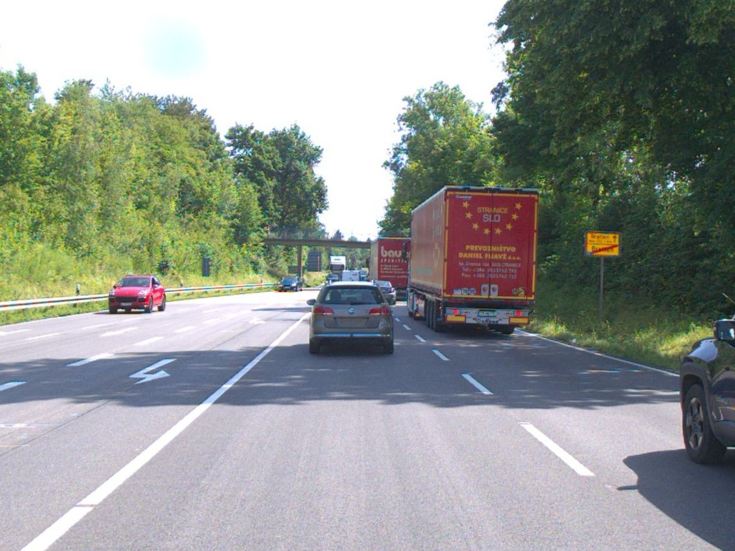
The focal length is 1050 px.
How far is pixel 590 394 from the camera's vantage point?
574 inches

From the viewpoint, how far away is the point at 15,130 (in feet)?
228

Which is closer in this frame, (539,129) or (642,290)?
(642,290)

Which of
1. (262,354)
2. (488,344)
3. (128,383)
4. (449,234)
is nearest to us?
(128,383)

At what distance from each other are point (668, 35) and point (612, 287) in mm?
19180

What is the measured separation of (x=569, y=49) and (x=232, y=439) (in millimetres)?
14540

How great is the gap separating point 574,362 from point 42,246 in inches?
1919

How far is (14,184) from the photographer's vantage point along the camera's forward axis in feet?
225

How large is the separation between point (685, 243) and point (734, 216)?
12.3m

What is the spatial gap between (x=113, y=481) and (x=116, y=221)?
238ft

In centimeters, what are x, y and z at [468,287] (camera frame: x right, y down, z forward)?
(273, 30, 2836)

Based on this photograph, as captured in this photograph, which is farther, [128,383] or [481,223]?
[481,223]

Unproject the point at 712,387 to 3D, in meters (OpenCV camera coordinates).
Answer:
(2.96, 0.92, 9.01)

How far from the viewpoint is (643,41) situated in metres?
20.8

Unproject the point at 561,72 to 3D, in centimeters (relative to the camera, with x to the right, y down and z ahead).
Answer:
(428, -428, 2326)

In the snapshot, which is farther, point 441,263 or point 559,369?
point 441,263

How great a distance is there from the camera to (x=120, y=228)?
78.5 metres

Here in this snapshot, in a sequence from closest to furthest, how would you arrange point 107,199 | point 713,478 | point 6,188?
point 713,478 < point 6,188 < point 107,199

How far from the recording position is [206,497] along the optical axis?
7.55 m

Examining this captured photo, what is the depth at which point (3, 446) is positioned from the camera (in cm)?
989

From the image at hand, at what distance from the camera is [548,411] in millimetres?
12533

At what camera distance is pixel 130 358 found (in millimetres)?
21270

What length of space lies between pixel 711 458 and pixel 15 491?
19.1 feet
